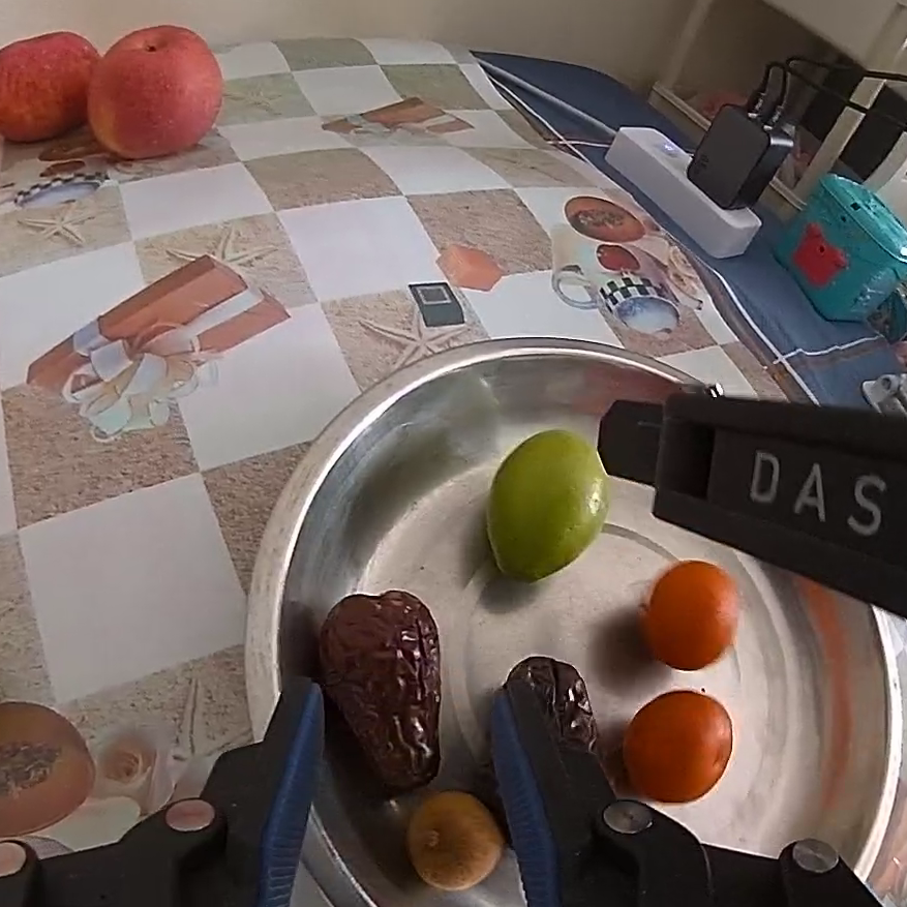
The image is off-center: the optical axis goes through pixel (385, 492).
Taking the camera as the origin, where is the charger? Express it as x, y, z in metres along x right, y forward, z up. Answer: 0.207, 0.295, 0.224
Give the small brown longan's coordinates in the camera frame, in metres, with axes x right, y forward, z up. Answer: 0.013, 0.143, -0.077
